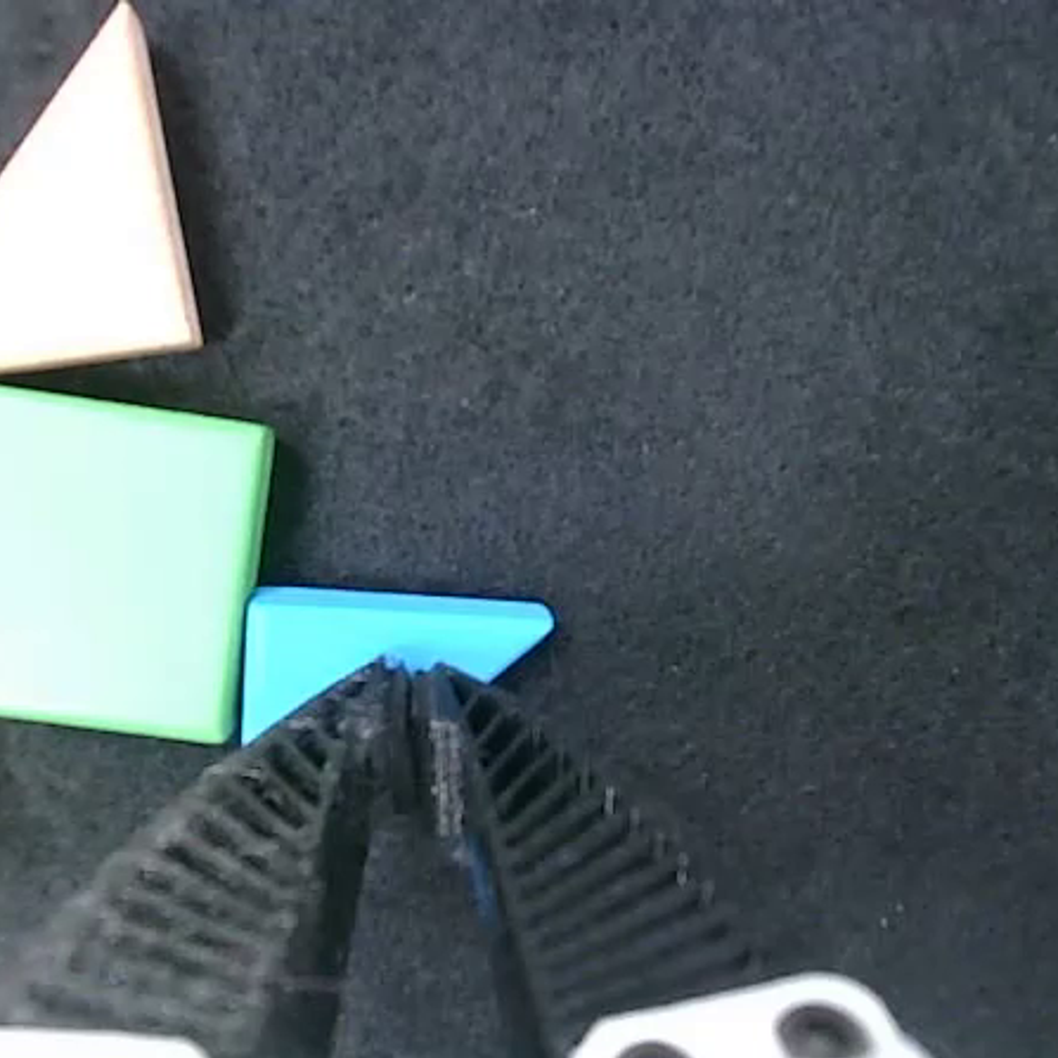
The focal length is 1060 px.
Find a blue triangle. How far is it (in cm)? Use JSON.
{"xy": [313, 637], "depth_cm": 12.2}
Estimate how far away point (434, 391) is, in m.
0.128
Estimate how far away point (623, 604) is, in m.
0.132
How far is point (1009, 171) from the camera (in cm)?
12.9
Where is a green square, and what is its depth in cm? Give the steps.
Position in the image: (88, 531)
Endpoints: (62, 722), (103, 402)
Size in the image = √((103 − 62)² + (722 − 402)²) = 323 px
Physical size ≈ 3.6 cm
Distance from the camera = focal length × physical size ÷ size in the image = 1060 × 3.6 ÷ 323 = 11.8 cm
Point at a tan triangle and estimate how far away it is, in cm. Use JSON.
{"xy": [62, 273], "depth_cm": 11.8}
